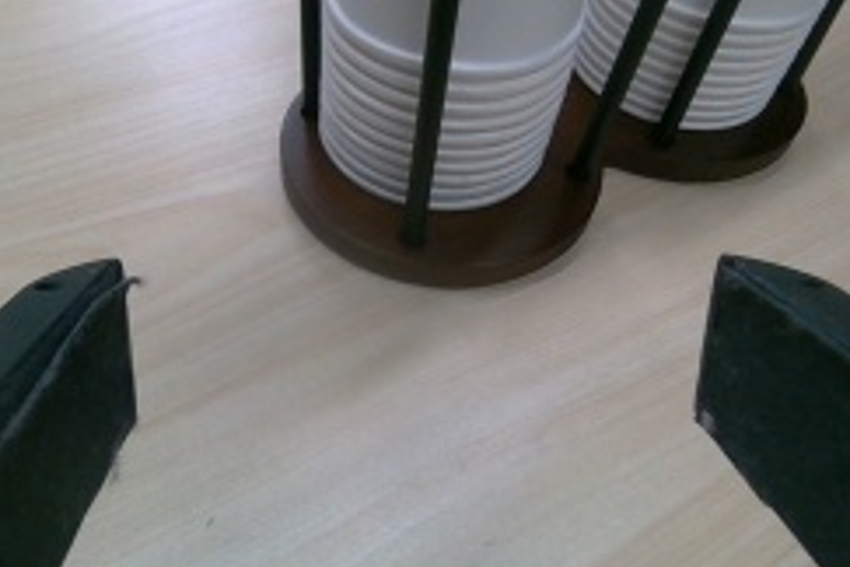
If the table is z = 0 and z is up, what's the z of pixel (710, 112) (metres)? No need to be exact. 0.02 m
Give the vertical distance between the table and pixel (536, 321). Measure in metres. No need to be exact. 0.00 m
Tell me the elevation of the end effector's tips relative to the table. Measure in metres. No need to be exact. 0.09 m
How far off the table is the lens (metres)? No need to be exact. 0.18 m
